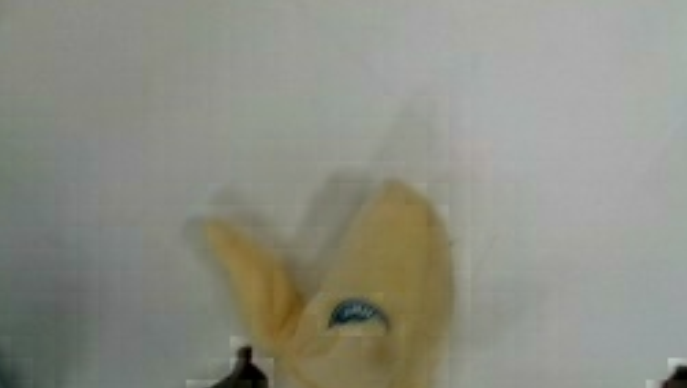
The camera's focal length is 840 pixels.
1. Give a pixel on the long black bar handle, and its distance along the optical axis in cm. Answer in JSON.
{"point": null, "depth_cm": null}
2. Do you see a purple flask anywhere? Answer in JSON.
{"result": false}
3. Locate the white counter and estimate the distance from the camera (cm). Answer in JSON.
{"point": [592, 127], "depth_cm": 28.9}
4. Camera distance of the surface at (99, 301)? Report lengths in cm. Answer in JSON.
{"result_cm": 28.4}
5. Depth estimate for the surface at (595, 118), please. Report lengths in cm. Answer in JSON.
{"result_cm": 28.9}
